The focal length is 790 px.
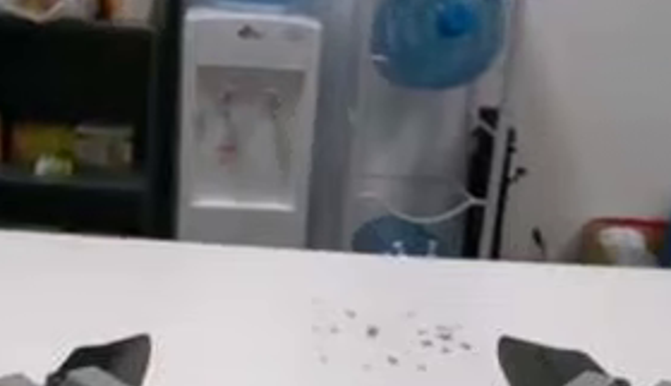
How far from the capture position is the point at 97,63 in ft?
6.428

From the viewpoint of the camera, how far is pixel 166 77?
1.841 meters

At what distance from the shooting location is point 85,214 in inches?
82.02

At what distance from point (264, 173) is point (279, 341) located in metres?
1.244

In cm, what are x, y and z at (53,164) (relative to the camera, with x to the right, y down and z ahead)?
(-67.8, -6.9, 184.4)

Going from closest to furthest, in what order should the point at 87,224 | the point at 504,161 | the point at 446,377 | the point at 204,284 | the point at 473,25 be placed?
1. the point at 446,377
2. the point at 204,284
3. the point at 473,25
4. the point at 504,161
5. the point at 87,224

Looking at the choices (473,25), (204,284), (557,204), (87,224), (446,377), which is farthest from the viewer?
(557,204)

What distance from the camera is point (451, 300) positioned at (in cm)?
65.5

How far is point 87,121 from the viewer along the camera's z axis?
2.001 meters

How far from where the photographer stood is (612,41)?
2145 millimetres

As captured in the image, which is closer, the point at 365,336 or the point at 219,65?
the point at 365,336

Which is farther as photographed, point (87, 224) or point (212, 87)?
point (87, 224)

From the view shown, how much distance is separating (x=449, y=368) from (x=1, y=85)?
1.728 metres

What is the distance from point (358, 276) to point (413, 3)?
111.7 centimetres

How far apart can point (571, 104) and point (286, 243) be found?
91.7 cm

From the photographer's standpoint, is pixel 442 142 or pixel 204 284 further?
pixel 442 142

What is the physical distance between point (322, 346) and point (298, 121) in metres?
1.226

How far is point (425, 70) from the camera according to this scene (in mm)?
1668

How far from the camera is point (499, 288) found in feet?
2.261

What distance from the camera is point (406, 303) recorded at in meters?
0.646

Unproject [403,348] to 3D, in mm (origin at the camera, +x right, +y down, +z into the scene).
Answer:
(48, 112, 574)

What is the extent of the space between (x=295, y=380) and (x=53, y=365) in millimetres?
159

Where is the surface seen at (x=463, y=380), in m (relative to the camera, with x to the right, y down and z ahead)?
(0.086, 0.126, 0.543)
